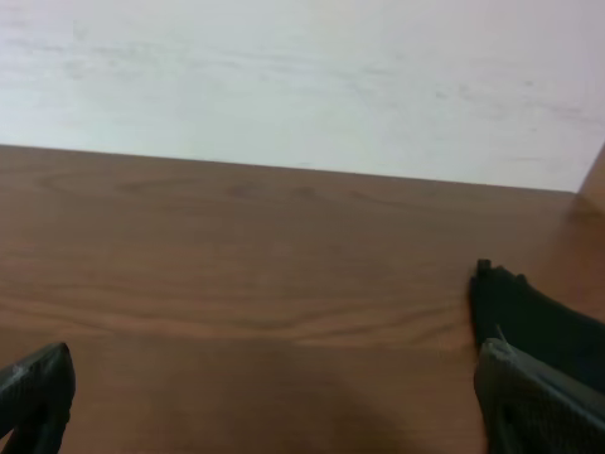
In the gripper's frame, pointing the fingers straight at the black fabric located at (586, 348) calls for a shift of 272mm right and 172mm down.
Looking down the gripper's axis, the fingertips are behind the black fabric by 205mm.
